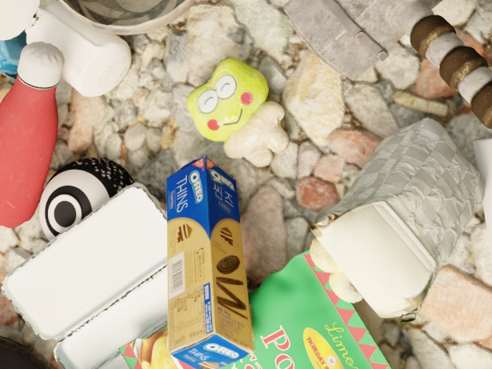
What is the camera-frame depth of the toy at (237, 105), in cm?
77.2
